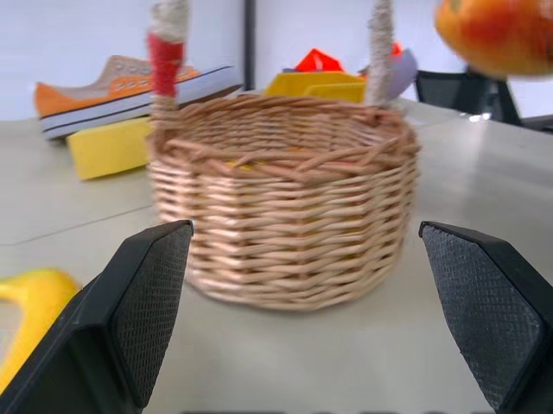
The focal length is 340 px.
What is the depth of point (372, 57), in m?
0.28
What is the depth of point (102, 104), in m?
0.43
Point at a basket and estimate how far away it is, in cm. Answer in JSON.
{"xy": [295, 185], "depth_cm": 17.9}
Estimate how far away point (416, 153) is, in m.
0.21
